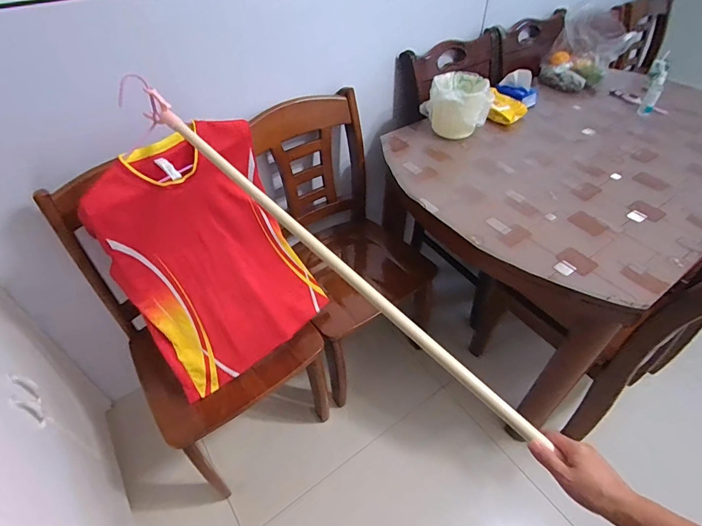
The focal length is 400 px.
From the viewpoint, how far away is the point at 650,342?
927 mm

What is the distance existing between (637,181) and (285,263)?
95.4 cm

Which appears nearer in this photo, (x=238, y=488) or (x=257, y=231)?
(x=257, y=231)

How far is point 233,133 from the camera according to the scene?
33.49 inches

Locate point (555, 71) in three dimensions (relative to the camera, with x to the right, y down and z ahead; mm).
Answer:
(709, -668, 1360)

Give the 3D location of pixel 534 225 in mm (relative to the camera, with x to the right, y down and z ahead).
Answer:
(437, -92, 947)

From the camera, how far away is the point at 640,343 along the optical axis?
3.096 feet

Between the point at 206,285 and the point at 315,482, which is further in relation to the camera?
the point at 315,482

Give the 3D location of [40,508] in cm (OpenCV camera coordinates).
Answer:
(-56.4, 44.5, 73.2)

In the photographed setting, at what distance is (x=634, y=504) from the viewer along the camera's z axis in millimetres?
424

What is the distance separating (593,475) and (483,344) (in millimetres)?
1127

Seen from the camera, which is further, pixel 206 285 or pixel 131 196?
pixel 206 285

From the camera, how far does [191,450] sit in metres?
1.007

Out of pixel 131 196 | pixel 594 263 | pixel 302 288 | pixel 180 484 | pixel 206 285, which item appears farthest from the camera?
pixel 180 484

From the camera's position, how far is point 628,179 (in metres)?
1.052

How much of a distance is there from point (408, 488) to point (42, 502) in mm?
977

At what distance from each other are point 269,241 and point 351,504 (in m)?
0.883

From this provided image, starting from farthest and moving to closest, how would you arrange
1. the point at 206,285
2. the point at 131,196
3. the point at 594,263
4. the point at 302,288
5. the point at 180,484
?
1. the point at 180,484
2. the point at 302,288
3. the point at 206,285
4. the point at 594,263
5. the point at 131,196

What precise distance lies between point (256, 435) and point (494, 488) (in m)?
0.768

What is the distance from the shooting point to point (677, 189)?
1.003 m

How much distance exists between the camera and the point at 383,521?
1.255 metres

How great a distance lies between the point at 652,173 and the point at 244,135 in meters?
1.046

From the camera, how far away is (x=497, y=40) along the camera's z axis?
134.4cm
